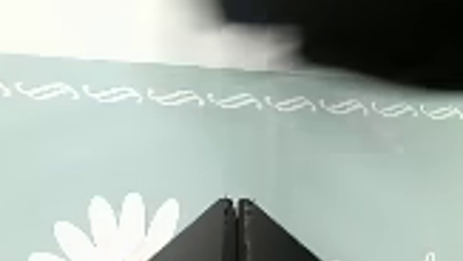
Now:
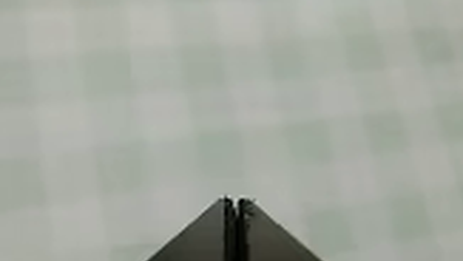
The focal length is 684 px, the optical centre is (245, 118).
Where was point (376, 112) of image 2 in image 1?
out of view
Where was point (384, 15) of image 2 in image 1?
out of view
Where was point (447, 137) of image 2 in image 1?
out of view
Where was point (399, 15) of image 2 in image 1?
out of view
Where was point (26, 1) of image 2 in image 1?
out of view
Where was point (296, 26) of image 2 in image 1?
out of view
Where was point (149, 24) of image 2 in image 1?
out of view
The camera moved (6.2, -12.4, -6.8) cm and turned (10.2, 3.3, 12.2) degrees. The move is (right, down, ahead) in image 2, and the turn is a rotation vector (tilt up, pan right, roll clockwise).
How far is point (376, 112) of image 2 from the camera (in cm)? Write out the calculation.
In image 1: out of view, so can't triangulate
Depth ≈ 59.4 cm
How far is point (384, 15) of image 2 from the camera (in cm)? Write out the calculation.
In image 1: out of view, so can't triangulate
Depth ≈ 63.2 cm
